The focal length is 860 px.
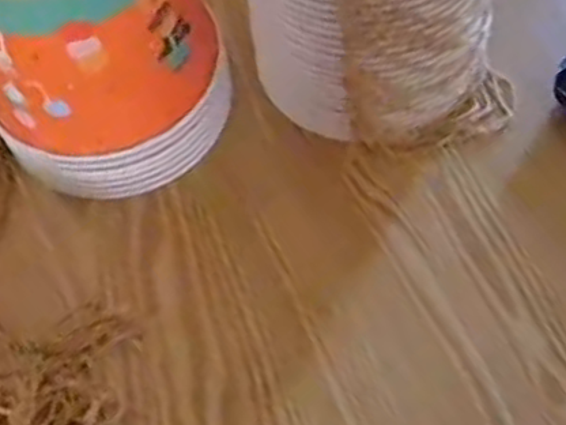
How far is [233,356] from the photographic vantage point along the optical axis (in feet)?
1.780

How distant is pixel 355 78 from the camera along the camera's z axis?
527 millimetres

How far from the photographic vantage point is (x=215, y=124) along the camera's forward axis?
613 mm

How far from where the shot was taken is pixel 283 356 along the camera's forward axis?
542mm

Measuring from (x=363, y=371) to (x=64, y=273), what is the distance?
0.203 metres

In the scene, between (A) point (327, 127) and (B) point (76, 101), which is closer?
(B) point (76, 101)

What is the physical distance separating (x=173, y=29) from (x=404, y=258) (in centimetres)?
20.9

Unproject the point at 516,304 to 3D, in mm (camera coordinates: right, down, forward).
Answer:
(148, 58, 547)

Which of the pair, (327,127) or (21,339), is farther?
(327,127)

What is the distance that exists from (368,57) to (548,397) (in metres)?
0.229

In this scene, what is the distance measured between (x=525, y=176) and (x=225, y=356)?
0.767 ft

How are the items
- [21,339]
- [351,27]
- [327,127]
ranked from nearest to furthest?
1. [351,27]
2. [21,339]
3. [327,127]

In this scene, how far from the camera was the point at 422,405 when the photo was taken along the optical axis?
0.519 m

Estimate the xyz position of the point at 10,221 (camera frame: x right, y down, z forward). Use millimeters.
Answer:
(-182, 5, 588)

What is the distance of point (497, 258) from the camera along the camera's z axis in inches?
22.10

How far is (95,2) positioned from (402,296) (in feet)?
0.851

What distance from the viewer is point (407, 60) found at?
526 mm

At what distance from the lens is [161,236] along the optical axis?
23.03 inches

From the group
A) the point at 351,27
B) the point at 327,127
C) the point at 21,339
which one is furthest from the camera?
the point at 327,127

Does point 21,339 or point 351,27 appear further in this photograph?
point 21,339

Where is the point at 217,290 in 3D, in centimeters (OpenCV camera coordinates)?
(-4.2, 5.0, 56.5)

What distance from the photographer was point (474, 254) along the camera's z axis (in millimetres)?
565

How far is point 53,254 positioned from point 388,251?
22.0cm
